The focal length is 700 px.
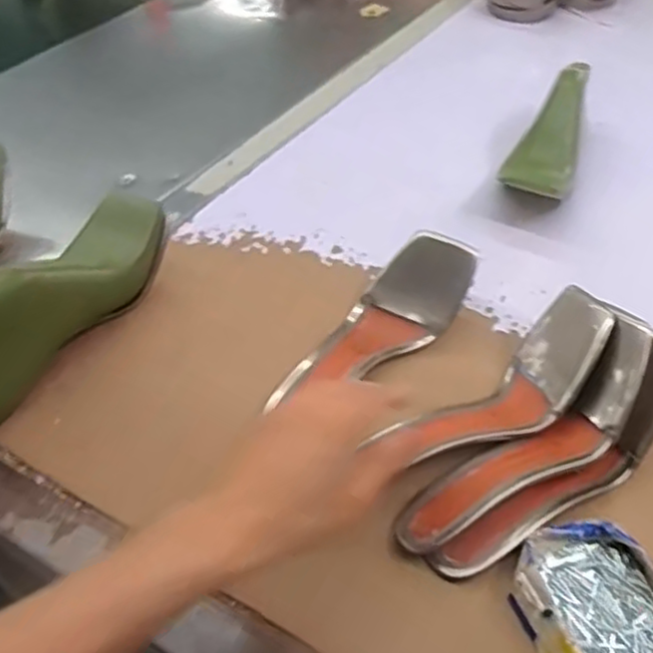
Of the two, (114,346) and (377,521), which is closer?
(377,521)

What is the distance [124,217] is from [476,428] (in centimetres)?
34.1

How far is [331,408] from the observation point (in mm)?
411

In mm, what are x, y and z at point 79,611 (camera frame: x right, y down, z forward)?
(-101, 119, 314)

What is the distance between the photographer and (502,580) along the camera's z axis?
16.30 inches

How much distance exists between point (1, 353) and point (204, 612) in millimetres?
224

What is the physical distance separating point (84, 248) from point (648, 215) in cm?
51.8

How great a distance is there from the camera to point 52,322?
20.54 inches

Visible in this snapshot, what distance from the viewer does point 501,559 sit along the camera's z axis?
418 millimetres

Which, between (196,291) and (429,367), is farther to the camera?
(196,291)

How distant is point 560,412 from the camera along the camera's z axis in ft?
1.517

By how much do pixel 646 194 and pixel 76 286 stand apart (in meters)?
0.536

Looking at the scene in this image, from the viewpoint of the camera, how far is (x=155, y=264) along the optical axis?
2.012ft

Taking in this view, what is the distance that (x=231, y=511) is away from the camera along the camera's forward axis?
347mm

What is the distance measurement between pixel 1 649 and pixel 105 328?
0.327 m

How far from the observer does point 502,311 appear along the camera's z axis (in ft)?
1.897

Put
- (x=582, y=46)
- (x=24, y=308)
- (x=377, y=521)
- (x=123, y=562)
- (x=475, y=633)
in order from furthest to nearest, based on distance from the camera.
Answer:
(x=582, y=46)
(x=24, y=308)
(x=377, y=521)
(x=475, y=633)
(x=123, y=562)

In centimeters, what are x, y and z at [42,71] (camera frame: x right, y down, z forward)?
(-37.8, -34.7, 99.6)

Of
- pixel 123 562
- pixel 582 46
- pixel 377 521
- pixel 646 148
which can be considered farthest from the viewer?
pixel 582 46

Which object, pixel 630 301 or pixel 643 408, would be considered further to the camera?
pixel 630 301

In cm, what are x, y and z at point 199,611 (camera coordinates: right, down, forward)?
(-7.1, 16.5, 42.5)

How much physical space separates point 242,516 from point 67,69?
2.816 ft

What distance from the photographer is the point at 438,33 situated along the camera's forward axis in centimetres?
97.1
